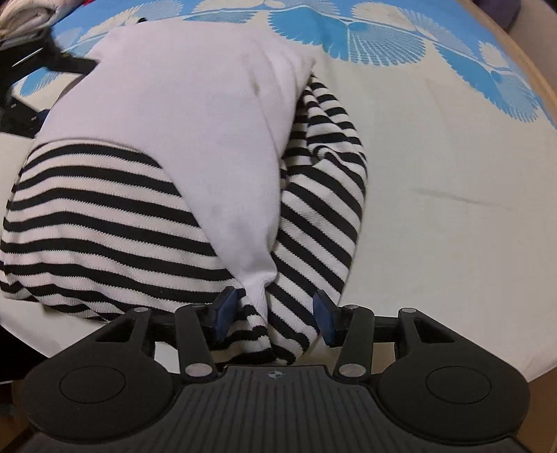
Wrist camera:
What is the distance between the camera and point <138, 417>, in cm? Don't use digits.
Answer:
four centimetres
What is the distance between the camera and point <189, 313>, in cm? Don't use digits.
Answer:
nine centimetres
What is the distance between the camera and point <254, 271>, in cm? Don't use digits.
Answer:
fourteen centimetres
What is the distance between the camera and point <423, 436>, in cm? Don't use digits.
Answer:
three centimetres
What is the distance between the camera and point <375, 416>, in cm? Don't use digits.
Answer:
four centimetres
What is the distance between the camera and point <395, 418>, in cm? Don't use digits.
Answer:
four centimetres
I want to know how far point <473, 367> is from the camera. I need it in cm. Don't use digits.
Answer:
five centimetres
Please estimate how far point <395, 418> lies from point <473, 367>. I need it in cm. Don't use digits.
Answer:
three centimetres
